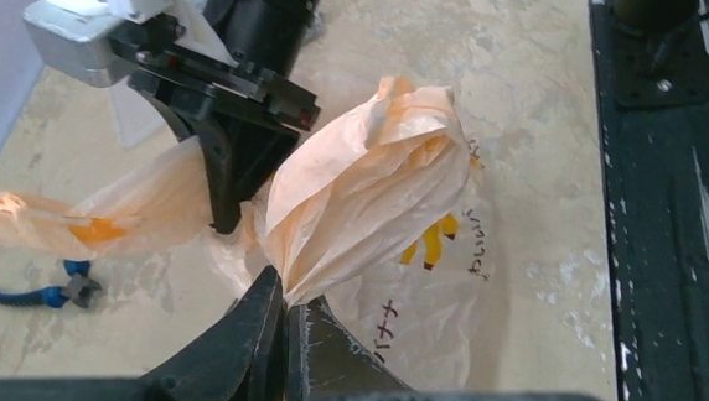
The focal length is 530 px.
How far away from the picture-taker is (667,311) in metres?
0.378

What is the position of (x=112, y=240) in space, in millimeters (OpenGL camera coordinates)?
(-114, -19, -242)

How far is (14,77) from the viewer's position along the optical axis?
726 millimetres

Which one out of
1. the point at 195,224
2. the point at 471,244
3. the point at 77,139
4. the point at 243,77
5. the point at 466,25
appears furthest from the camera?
the point at 77,139

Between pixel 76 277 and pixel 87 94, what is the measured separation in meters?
0.279

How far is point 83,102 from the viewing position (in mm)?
665

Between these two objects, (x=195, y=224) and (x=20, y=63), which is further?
(x=20, y=63)

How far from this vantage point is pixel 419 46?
1.834ft

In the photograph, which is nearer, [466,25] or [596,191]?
[596,191]

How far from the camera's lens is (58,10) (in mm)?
192

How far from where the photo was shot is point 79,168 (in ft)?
1.995

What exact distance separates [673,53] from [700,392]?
27.5cm

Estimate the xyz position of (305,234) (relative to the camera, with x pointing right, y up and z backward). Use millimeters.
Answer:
(-10, -7, -108)

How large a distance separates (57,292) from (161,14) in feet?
1.338

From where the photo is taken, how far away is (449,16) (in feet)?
1.865

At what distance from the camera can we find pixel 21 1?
733mm

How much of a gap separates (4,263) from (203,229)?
1.298 feet

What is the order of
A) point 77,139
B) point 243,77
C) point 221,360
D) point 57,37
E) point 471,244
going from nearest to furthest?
1. point 221,360
2. point 57,37
3. point 243,77
4. point 471,244
5. point 77,139

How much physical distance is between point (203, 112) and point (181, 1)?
0.175 ft

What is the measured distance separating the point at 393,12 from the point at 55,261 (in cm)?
45.8

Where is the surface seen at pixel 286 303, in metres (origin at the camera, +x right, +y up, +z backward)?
(-0.015, -0.023, -0.117)

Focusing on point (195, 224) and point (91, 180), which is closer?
point (195, 224)

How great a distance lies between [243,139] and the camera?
289 millimetres
